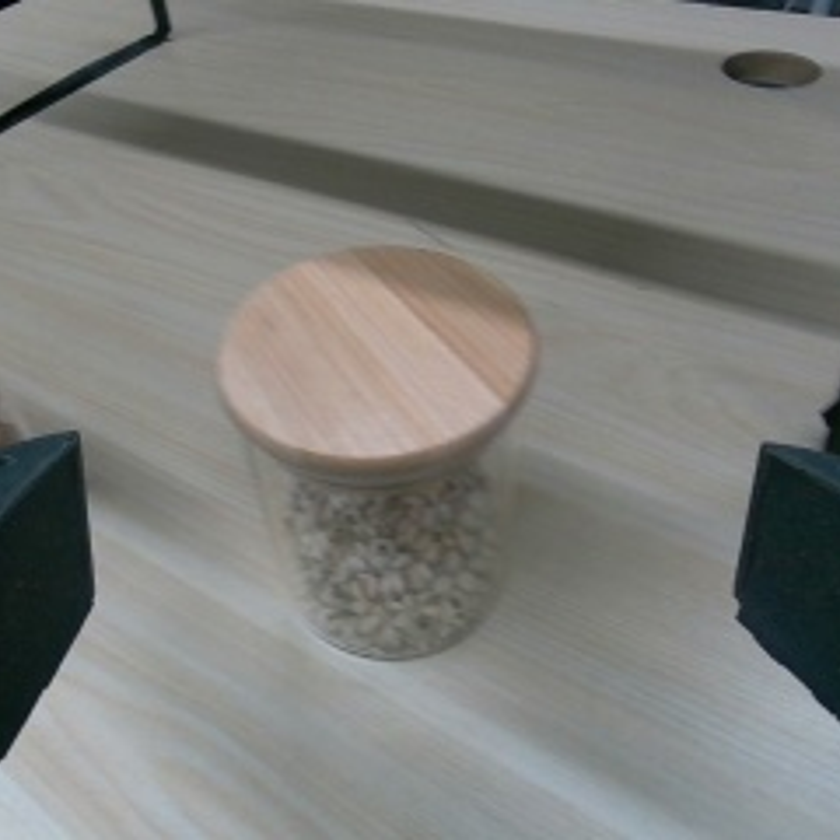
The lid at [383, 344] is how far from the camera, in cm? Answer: 15.7 centimeters
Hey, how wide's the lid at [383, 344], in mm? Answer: 64 millimeters
